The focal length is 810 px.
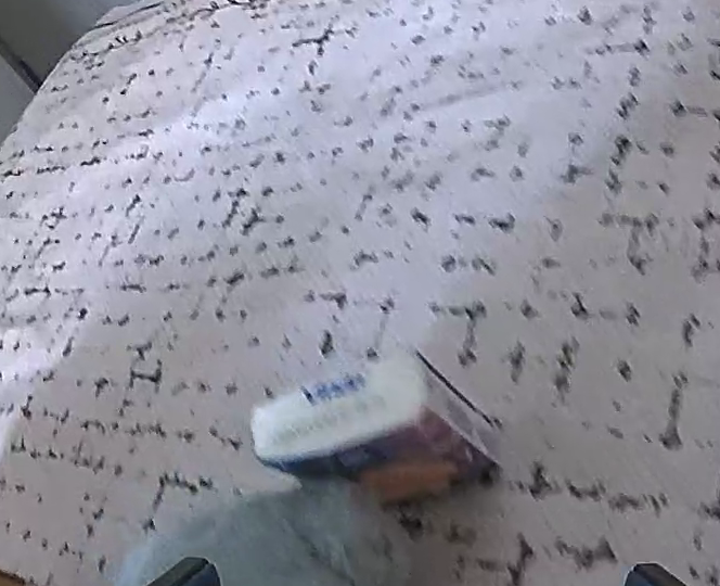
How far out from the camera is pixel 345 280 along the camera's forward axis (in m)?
0.347

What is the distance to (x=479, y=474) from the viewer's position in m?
0.257

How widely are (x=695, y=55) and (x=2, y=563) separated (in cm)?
41.4

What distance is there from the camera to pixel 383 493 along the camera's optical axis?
24.2 cm

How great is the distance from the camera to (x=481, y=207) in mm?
333

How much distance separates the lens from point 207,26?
1.947 feet

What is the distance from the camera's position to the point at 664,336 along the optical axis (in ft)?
0.856

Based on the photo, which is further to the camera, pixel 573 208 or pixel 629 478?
pixel 573 208

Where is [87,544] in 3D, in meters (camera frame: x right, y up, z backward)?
(-0.124, -0.109, -0.336)

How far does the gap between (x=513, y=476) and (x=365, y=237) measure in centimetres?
14.0

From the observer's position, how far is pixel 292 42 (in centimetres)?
52.3

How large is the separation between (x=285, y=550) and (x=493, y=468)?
0.268 feet

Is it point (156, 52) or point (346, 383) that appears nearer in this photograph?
point (346, 383)

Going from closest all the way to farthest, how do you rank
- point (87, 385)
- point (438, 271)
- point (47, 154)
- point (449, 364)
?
1. point (449, 364)
2. point (438, 271)
3. point (87, 385)
4. point (47, 154)

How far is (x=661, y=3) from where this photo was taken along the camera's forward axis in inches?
14.45

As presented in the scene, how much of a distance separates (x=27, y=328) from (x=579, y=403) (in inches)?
14.15

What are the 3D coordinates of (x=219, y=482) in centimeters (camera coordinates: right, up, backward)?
(-5.7, -7.5, -31.6)

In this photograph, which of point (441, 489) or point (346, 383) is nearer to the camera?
point (346, 383)

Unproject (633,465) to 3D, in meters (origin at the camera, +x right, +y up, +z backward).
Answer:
(0.086, -0.053, -0.240)

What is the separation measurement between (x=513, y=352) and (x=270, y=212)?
0.182m

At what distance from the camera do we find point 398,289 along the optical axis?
0.328m

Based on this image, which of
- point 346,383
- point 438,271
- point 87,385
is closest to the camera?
point 346,383

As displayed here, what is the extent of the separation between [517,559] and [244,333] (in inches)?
6.78
